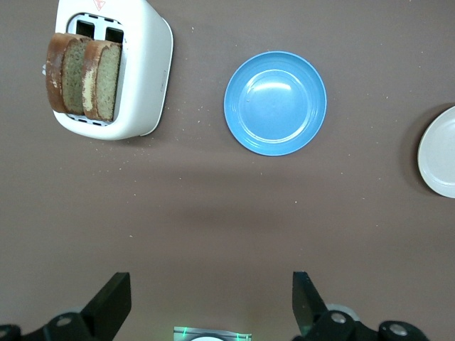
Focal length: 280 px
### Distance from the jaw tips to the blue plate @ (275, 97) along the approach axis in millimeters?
399 millimetres

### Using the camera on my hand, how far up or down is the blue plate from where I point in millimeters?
Up: 179 millimetres

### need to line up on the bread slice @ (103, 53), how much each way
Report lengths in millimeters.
Left: 147 millimetres; up: 196 millimetres

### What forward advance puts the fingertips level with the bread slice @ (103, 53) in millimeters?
193 millimetres

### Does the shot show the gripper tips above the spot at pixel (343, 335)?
Yes

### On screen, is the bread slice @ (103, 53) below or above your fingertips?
Above

